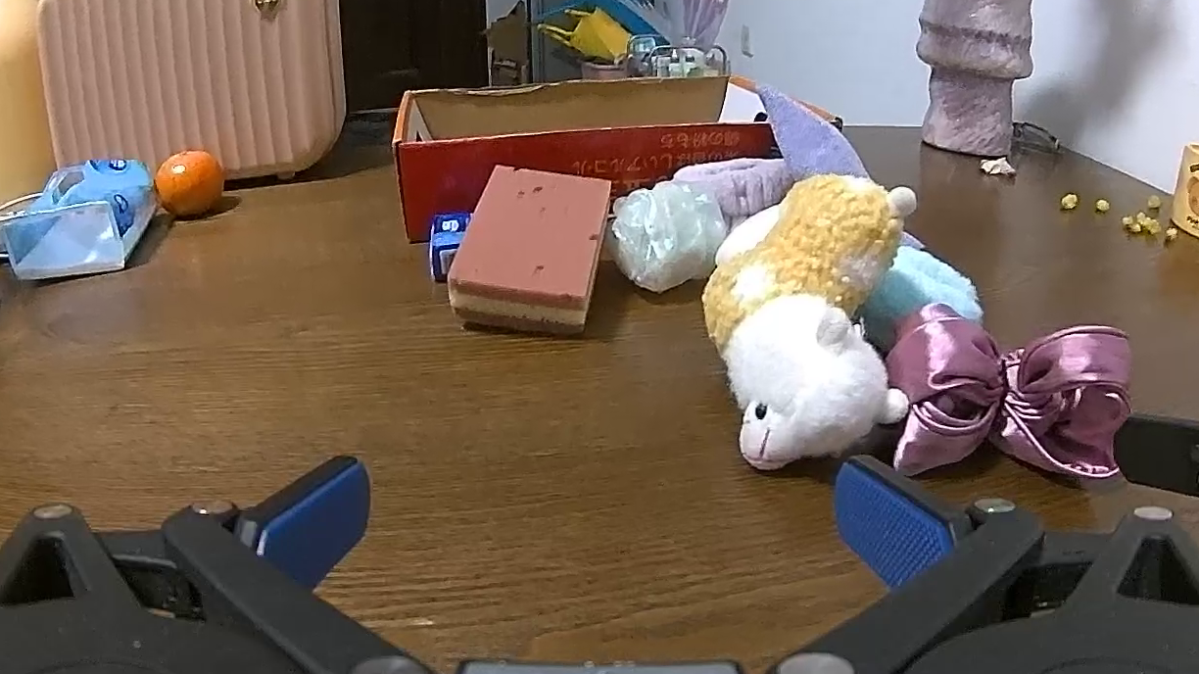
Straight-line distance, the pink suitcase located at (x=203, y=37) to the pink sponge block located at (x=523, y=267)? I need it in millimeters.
They're about 435 mm apart.

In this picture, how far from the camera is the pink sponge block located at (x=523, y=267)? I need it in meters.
Maybe 0.364 m.

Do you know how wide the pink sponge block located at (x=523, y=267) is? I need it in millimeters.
About 70 mm.

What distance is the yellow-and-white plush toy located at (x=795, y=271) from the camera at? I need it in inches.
Roughly 11.7 in.

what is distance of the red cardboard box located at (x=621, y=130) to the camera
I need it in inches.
19.2 in.

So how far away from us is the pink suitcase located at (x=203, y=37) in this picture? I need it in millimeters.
Roughly 564 mm from the viewpoint.

